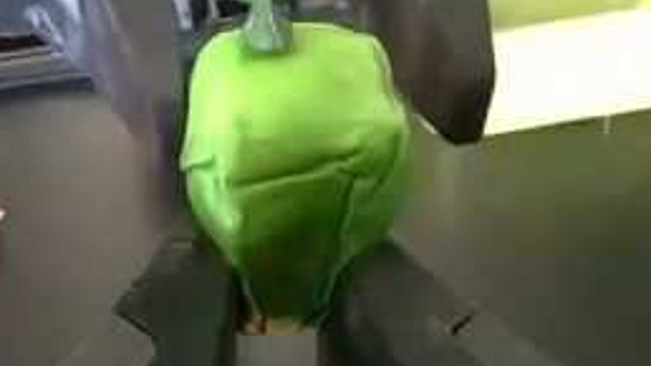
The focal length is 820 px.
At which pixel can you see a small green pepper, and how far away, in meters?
[296, 165], 0.084 meters

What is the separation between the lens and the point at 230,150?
0.083 m

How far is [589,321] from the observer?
368 millimetres

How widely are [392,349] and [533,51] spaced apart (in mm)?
393

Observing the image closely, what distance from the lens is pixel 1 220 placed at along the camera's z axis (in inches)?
16.71

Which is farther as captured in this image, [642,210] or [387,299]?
[642,210]

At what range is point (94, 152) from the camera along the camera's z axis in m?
0.471

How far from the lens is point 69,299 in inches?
14.90

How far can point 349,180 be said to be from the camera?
8.6 centimetres

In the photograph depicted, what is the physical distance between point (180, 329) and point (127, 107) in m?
0.045

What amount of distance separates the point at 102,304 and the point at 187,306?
31.9 centimetres

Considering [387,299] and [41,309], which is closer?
[387,299]

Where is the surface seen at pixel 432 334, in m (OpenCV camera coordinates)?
(0.009, 0.013, 0.074)

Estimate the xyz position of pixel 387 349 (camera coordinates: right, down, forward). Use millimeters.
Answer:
(5, 14, 75)

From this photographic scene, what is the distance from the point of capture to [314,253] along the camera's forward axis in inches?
3.59

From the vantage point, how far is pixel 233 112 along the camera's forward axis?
0.083m

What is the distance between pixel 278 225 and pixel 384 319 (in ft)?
0.052

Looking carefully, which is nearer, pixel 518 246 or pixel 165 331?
pixel 165 331
